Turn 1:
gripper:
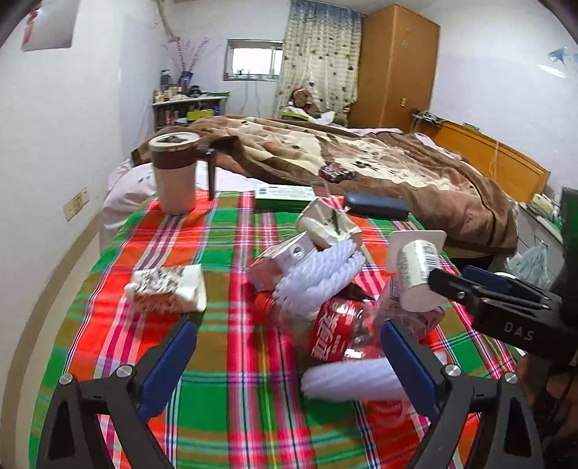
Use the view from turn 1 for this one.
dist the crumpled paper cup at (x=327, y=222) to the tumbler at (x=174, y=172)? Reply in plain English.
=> It's about 25.0cm.
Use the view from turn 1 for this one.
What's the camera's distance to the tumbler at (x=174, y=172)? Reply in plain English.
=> 34.1cm or so.
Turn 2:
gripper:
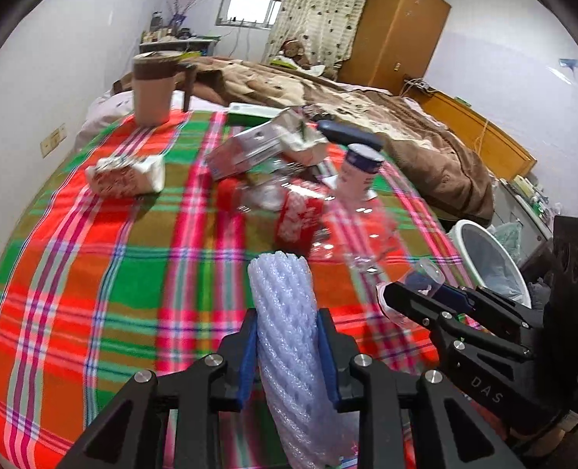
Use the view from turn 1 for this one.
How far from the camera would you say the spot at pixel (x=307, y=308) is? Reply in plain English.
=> Looks like 16.5cm.
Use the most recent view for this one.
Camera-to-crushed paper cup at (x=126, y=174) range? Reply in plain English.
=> Maybe 17.9cm.
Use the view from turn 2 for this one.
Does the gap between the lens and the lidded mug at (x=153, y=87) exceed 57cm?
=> No
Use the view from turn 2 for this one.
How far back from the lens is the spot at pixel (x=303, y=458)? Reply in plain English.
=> Estimated at 6.5cm.
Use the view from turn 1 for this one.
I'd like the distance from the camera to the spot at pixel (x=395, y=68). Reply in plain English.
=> 160.8cm from the camera.
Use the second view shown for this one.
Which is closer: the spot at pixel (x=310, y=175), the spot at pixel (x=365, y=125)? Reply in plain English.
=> The nearer one is the spot at pixel (x=310, y=175).
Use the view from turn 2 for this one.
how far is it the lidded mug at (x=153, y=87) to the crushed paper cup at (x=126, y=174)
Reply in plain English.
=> It's about 22.8cm.
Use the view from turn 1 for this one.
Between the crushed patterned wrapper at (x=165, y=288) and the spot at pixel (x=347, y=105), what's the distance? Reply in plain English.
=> approx 282.0cm
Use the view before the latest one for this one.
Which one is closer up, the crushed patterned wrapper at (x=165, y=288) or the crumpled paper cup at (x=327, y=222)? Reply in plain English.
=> the crushed patterned wrapper
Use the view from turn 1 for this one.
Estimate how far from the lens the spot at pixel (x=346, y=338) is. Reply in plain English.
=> About 16.7cm.
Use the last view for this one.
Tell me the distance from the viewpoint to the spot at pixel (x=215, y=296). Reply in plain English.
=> About 16.0cm from the camera.
